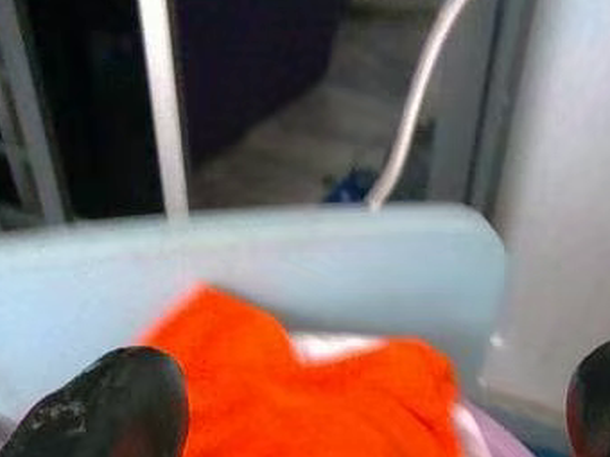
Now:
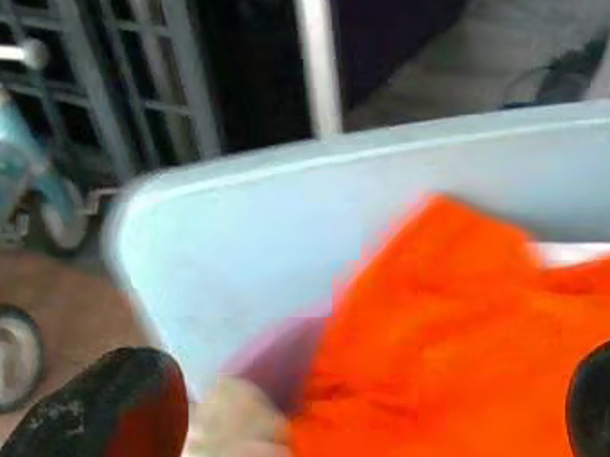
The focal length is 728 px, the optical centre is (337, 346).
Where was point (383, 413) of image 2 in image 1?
out of view
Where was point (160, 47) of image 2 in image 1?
[2, 87]
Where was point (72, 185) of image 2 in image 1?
out of view
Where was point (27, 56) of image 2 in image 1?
out of view
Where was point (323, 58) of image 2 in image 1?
[168, 115]
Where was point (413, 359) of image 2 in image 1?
hidden
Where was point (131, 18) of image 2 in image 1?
out of view
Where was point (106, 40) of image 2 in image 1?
out of view
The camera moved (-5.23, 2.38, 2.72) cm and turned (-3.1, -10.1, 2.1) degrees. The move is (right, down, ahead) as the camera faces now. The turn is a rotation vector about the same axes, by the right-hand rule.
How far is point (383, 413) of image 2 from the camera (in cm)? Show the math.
Match in image 1: out of view, so can't triangulate
Estimated depth ≈ 30.3 cm
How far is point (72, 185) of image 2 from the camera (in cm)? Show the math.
Match in image 1: out of view, so can't triangulate
Estimated depth ≈ 124.9 cm
